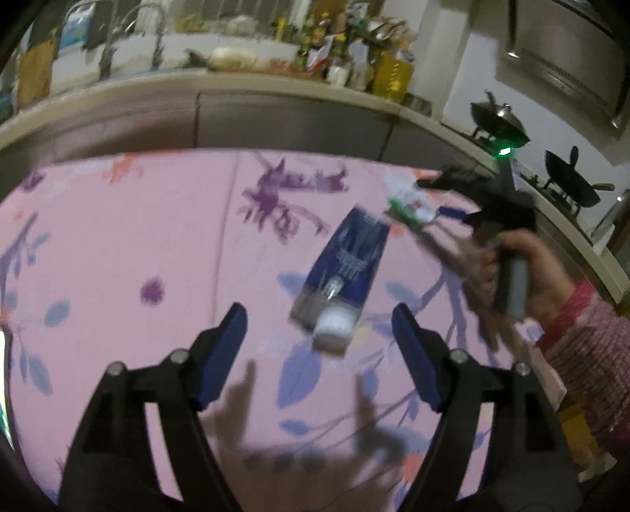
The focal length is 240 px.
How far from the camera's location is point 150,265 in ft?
0.610

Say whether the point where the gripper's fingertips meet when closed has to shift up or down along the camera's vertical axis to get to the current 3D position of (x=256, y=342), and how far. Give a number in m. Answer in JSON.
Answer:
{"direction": "down", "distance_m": 0.035}

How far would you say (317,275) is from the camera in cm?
17.2

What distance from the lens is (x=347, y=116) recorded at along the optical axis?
0.728 metres

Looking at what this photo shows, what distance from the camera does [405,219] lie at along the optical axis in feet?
1.148

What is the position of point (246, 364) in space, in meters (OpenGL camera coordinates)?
(-0.052, -0.083, -0.155)

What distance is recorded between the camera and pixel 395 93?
0.965 metres

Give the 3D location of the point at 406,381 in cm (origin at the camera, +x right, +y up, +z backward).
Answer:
(7.4, -11.2, -17.4)

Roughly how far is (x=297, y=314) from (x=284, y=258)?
0.211 feet

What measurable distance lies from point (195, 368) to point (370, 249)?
160 mm

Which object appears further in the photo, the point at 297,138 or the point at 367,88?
the point at 367,88

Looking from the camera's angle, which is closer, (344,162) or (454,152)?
(344,162)

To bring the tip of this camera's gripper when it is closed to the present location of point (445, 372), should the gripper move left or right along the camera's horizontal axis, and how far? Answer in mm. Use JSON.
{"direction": "right", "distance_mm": 45}

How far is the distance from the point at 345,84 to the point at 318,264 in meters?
1.057

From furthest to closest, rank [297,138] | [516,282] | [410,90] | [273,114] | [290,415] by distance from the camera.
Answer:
[410,90] > [297,138] > [273,114] > [516,282] > [290,415]

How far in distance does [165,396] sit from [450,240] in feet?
1.298

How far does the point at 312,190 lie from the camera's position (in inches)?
13.61

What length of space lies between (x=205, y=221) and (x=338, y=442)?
0.245 m

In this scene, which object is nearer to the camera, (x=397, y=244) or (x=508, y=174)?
(x=508, y=174)

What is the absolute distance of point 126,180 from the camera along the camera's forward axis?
266 mm

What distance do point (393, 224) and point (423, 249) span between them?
0.056 meters

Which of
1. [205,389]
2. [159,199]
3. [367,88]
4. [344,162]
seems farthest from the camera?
[367,88]

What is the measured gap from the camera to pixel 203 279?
0.641 feet

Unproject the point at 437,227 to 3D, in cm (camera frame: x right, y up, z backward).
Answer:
(19.4, 3.7, -36.6)

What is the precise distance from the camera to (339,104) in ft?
2.218

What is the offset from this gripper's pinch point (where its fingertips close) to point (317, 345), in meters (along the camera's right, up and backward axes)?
(-0.001, -0.041, -0.051)

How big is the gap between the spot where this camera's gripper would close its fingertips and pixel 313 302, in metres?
0.039
